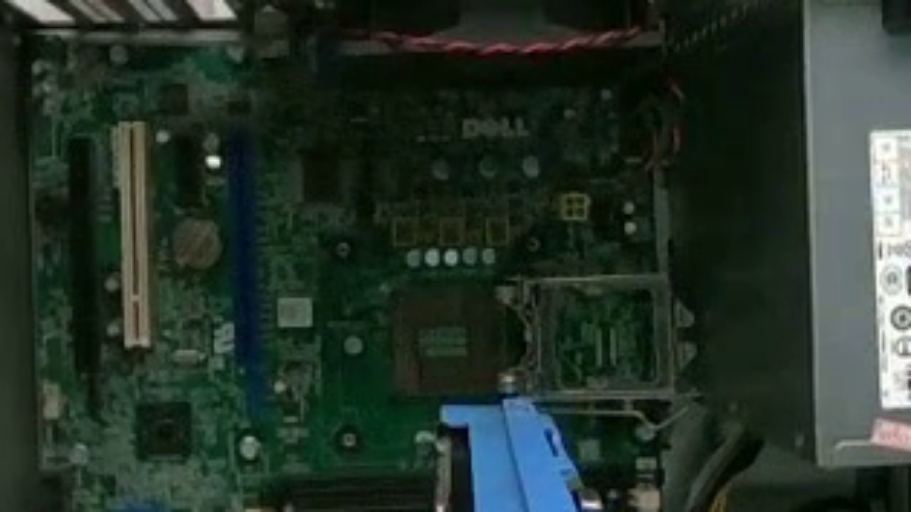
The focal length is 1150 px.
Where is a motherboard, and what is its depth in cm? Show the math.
Pixel: (305, 256)
Endpoints: (38, 346), (678, 337)
Size in pixels = sqrt((678 - 38)^2 + (346 - 337)^2) = 640 px
Actual size ≈ 24.5 cm
Depth = focal length * actual size / size in pixels = 1150 * 24.5 / 640 = 44.0 cm
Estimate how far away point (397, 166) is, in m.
0.449
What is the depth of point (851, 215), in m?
0.318
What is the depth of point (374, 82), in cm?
44.8
